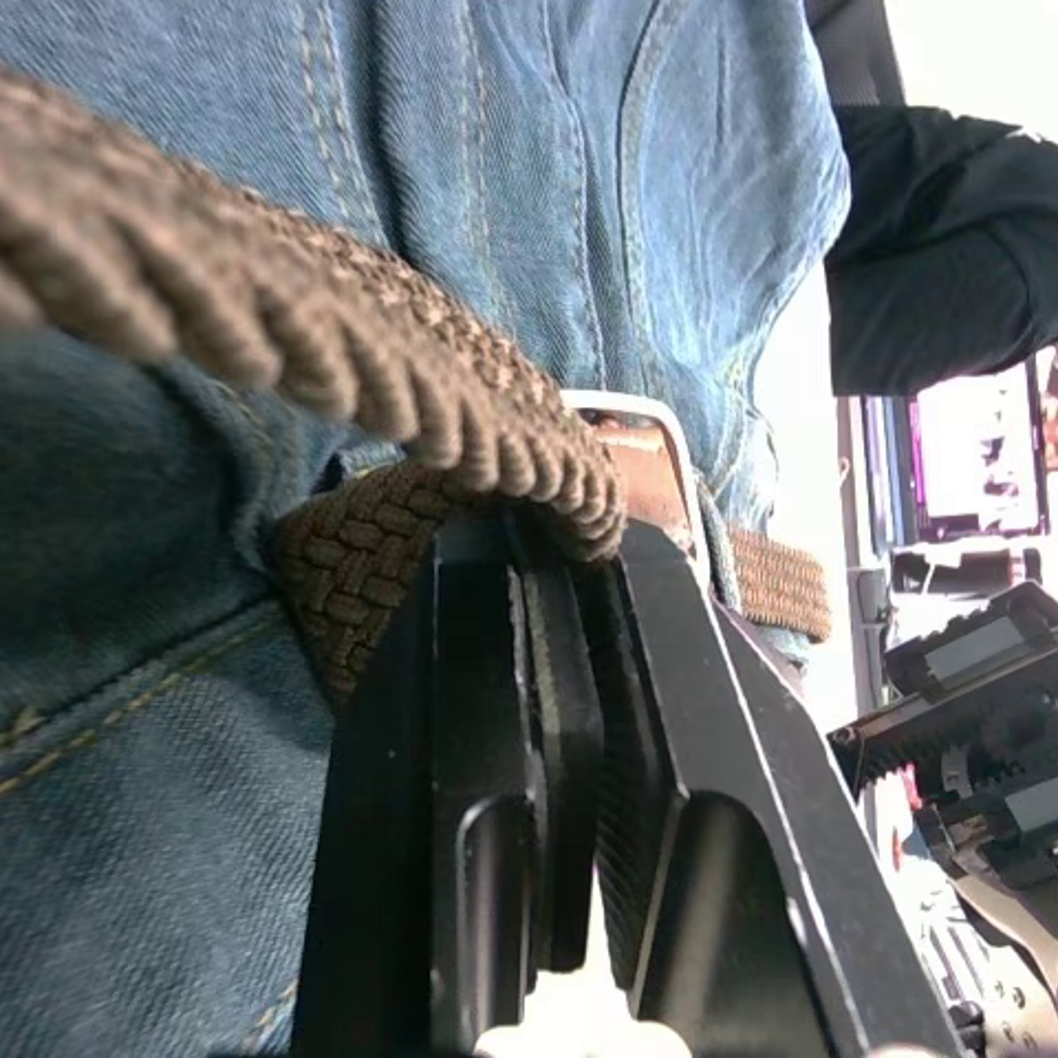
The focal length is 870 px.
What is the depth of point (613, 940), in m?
0.067
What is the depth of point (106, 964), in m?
0.086
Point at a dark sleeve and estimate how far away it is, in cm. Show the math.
Pixel: (966, 245)
Edges: (986, 371), (997, 124)
Size in the image = sqrt((997 - 986)^2 + (371 - 124)^2) = 247 px
Actual size: about 24.0 cm
Depth = focal length * actual size / size in the image = 870 * 24.0 / 247 = 84.5 cm
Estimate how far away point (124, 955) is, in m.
0.088
